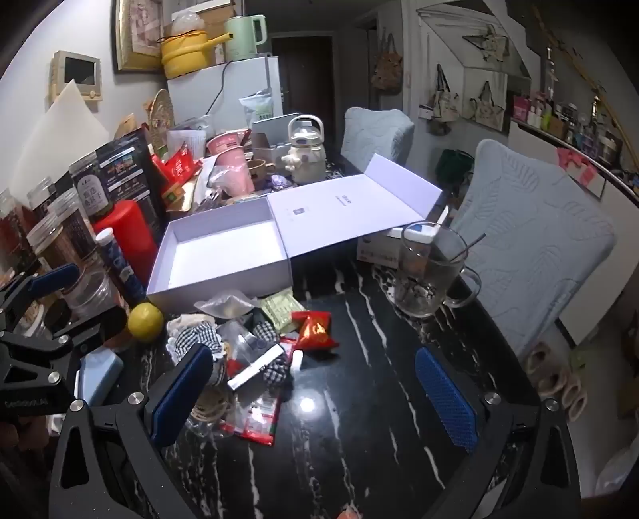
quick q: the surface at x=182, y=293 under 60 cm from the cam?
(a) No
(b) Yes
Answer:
(b) Yes
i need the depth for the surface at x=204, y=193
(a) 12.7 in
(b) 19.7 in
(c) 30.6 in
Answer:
(b) 19.7 in
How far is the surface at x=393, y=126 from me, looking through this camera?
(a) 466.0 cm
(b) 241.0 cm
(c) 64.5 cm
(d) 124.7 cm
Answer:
(c) 64.5 cm
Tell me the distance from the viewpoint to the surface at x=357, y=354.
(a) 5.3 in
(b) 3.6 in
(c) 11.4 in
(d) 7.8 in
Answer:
(c) 11.4 in
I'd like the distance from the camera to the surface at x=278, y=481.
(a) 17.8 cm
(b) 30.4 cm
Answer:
(a) 17.8 cm
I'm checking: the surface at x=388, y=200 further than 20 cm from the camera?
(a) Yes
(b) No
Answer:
(a) Yes
